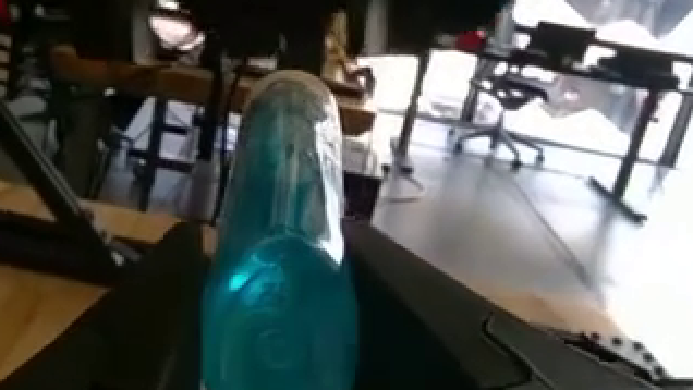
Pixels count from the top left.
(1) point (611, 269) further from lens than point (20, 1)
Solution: Yes.
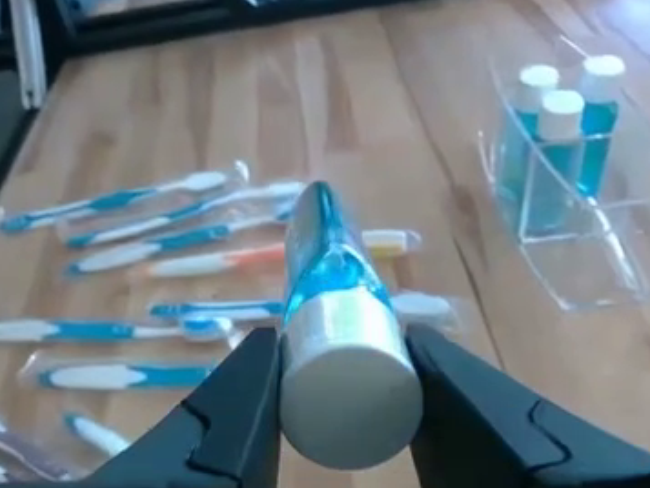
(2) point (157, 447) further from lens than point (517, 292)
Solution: No.
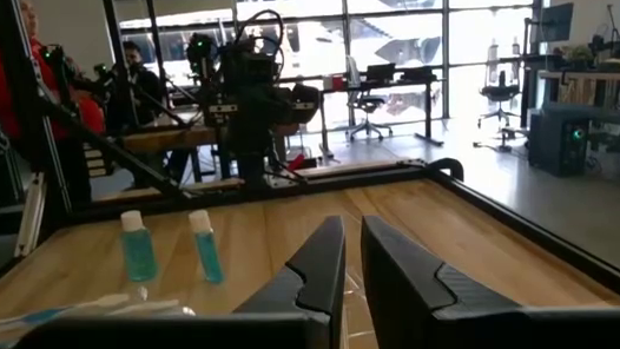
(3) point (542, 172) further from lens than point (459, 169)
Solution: Yes.
